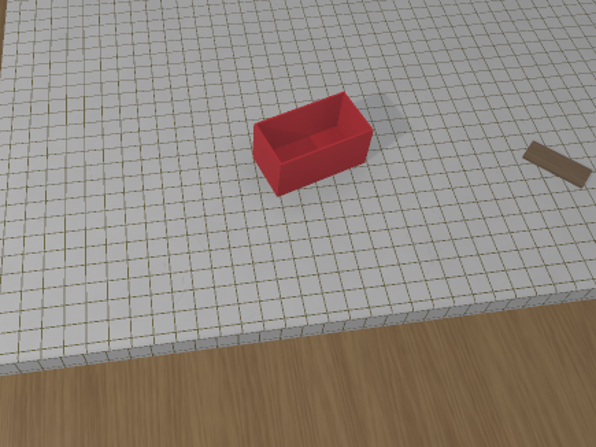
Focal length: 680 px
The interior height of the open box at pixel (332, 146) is 2 inches.
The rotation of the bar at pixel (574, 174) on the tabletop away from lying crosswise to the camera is 34 degrees.
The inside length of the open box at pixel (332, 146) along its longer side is 4 inches.
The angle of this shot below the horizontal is 58 degrees.
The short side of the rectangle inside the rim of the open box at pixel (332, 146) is 2 inches.
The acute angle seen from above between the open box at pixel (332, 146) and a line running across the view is 28 degrees.
